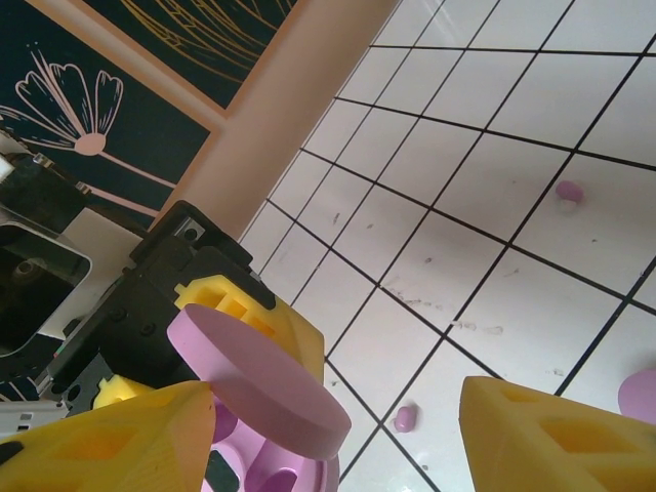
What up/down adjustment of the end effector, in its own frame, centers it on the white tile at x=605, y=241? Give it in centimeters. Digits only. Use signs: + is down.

5.9

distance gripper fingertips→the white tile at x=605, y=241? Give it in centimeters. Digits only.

30.5

